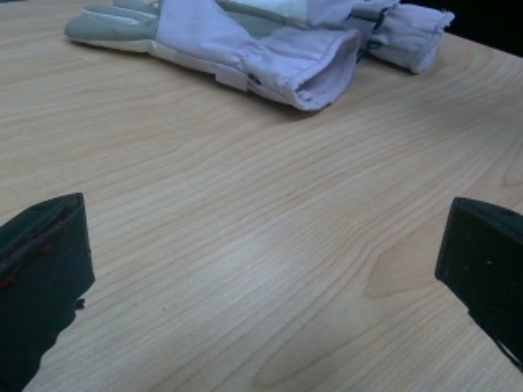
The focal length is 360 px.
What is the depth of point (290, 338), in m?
0.129
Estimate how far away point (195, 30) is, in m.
0.266
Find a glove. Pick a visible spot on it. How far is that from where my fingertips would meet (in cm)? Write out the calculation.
Where the fingertips would meet: pixel (260, 219), depth ≈ 11.4 cm
Glove: pixel (275, 61), depth ≈ 24.1 cm
Forward = object depth − fingertip depth = 24.1 − 11.4 = 12.7 cm
Right of the fingertips ≈ 2.1 cm
Down from the fingertips ≈ -9.9 cm
Straight-line distance = √(forward² + right² + down²) = √(12.7² + 2.1² + (-9.9)²) = 16.2 cm
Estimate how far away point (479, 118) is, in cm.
26.3
